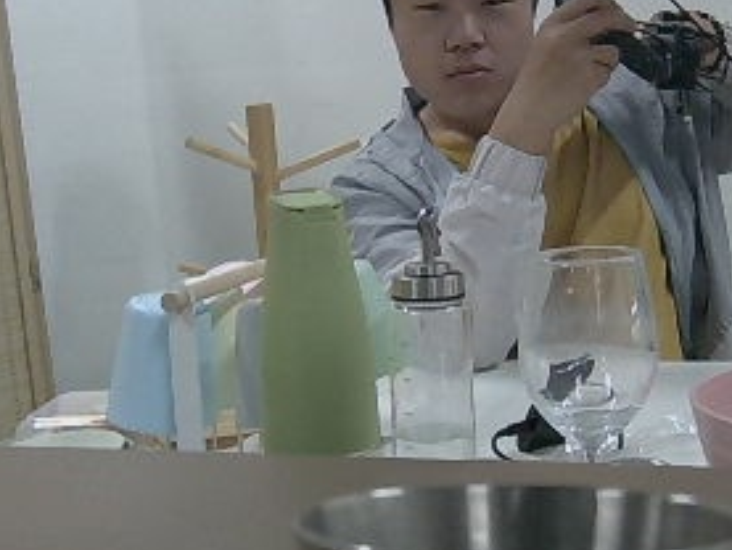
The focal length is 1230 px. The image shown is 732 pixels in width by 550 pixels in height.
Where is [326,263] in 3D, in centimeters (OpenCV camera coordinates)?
(-2.2, -0.7, 69.8)

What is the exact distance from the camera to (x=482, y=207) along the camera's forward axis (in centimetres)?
119.3

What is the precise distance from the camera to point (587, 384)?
663 millimetres

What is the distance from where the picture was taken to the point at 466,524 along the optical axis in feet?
0.487

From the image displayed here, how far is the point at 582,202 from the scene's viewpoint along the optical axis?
1349 millimetres

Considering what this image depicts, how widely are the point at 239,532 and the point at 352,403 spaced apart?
18.4cm

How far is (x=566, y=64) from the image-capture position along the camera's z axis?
1.180 meters

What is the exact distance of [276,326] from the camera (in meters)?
0.706

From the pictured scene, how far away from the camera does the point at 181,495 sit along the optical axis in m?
0.600

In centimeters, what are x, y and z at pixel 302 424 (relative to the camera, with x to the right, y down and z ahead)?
(-3.6, 8.6, 70.7)

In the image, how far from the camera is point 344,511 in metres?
0.144

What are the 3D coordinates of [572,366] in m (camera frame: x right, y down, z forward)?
(0.113, 0.050, 0.666)

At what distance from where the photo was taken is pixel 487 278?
1219 millimetres
